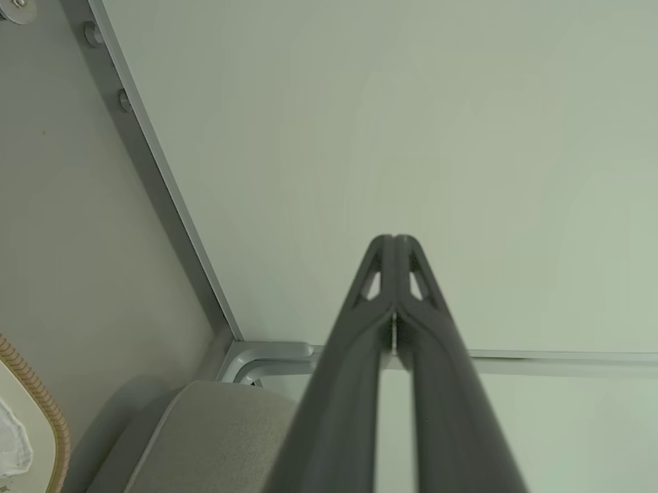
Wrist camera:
**Question:** Quick one: depth of the spot at pixel 536,135 in mm? Digits only.
**Answer:** 521

**Question:** Estimate, in the real 3D scene, the distance from the spot at pixel 536,135 to the spot at pixel 587,274. Report lengths in mm. Digits only.
**Answer:** 287

**Question:** How far away from the viewer does the spot at pixel 587,274 sit in mm? Digits only.
**Answer:** 648

**Question:** Which one's nearer, the spot at pixel 53,306 or the spot at pixel 539,320?
**Answer:** spot at pixel 53,306

**Question:** Q: distance between the spot at pixel 229,51 and the spot at pixel 539,320 in mm? Digits only.
**Answer:** 702

